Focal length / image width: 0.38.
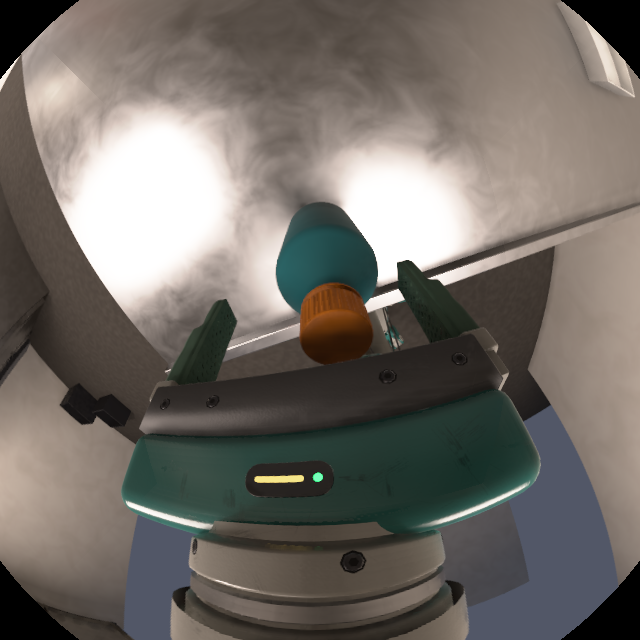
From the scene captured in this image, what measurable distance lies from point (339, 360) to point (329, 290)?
3.2 centimetres

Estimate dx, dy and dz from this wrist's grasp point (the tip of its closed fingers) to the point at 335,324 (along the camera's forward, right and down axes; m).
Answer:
(-0.055, 0.012, 0.019)

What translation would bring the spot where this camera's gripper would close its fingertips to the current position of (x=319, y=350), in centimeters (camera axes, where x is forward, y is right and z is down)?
(-4.7, 0.5, 3.1)

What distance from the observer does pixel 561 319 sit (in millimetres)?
1196

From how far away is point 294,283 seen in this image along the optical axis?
0.132 meters

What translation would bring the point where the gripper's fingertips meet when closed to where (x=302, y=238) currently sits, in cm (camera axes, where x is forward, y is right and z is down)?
(-1.9, -0.5, -2.9)

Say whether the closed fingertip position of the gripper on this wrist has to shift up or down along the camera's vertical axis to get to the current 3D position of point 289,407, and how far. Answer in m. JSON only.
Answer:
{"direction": "down", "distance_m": 0.040}

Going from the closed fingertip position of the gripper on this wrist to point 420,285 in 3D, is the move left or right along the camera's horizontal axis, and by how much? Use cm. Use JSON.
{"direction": "right", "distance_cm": 5.6}

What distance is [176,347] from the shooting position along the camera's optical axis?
32.7cm

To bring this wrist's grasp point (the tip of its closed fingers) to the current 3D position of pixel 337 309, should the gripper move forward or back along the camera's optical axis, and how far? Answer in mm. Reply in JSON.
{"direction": "back", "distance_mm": 58}

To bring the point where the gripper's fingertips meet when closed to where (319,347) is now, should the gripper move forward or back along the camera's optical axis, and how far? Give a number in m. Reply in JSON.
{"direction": "back", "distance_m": 0.048}

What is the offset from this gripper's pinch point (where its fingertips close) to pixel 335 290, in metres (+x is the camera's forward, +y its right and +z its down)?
(-0.046, 0.012, 0.005)

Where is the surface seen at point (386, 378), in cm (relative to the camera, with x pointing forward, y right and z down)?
(5.8, 1.7, 1.5)

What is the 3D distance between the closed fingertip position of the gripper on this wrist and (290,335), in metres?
0.153

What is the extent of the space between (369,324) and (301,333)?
0.093ft

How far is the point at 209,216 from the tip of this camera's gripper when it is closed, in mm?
161

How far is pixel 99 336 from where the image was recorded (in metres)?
1.381

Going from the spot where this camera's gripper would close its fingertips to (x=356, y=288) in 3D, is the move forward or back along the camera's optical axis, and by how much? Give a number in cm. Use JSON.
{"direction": "back", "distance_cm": 2.6}

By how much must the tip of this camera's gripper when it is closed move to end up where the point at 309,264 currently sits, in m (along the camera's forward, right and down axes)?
(-0.026, 0.000, -0.012)
